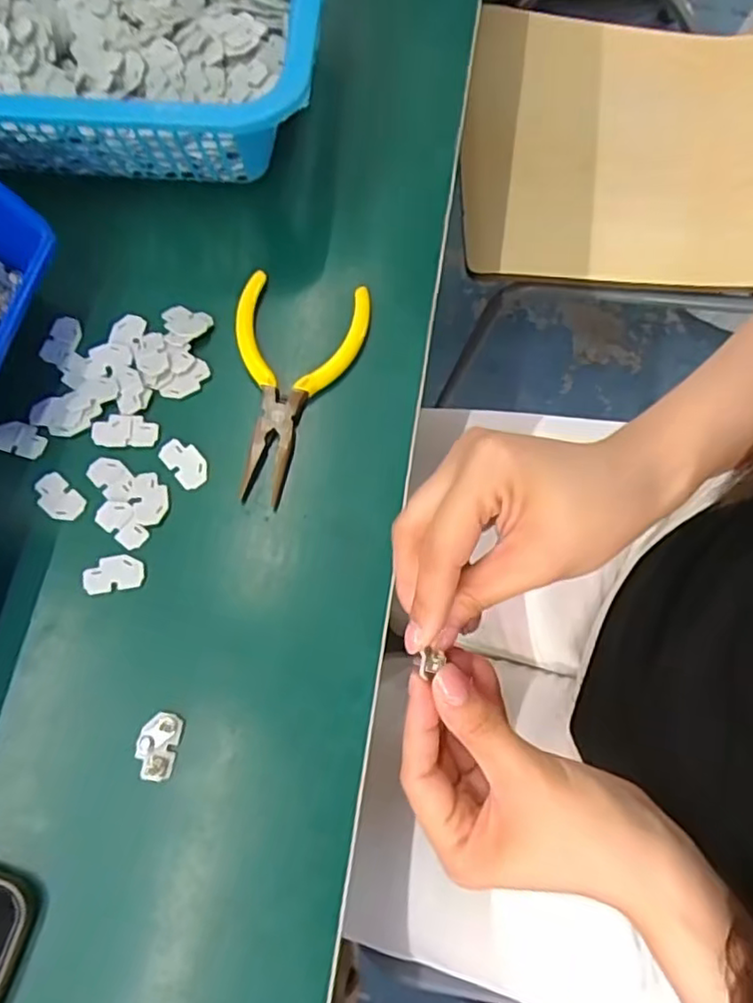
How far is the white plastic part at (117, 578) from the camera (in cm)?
29.8
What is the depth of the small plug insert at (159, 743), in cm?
27.5
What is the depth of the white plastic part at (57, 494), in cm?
30.9
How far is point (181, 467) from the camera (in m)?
0.313
